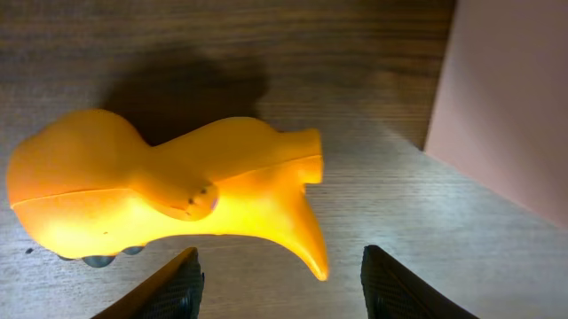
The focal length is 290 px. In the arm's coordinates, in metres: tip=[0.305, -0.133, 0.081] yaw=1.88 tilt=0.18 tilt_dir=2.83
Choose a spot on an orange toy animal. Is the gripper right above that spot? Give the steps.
Orange toy animal: pixel (109, 193)
Where the gripper would land: (276, 224)
Error right in the picture ~ -0.063 m
Error up in the picture ~ 0.015 m
Picture right, in the arm's axes = (cos(yaw), sin(yaw)) = (cos(1.88), sin(1.88)) = (-0.304, 0.953)
Picture up, in the arm's axes = (-sin(yaw), cos(yaw)) = (-0.953, -0.304)
Move = error right * picture right + error up * picture up = -0.063 * (-0.304, 0.953) + 0.015 * (-0.953, -0.304) = (0.005, -0.065) m
Goal = tip + move = (0.305, -0.133) + (0.005, -0.065) = (0.310, -0.198) m
Length of the move = sqrt(0.005**2 + (-0.065)**2) = 0.065 m
Lined up (within 0.02 m)? 0.065 >= 0.02, so no
